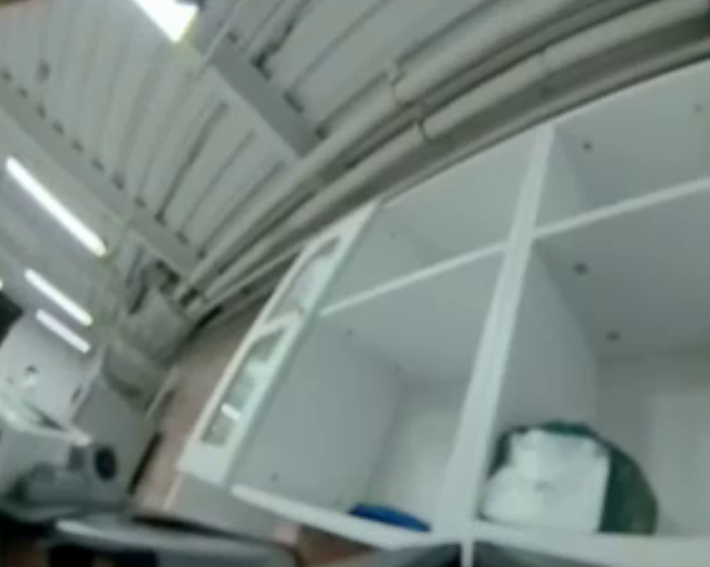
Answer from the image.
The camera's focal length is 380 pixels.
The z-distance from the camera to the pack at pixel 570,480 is 18 centimeters.
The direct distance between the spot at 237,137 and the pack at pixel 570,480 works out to 241 centimeters.
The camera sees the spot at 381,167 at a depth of 150 centimeters.
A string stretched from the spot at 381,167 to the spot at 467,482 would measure 140 centimeters.
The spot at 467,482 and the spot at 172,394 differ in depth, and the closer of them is the spot at 467,482.
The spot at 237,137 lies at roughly 224 centimeters from the camera.
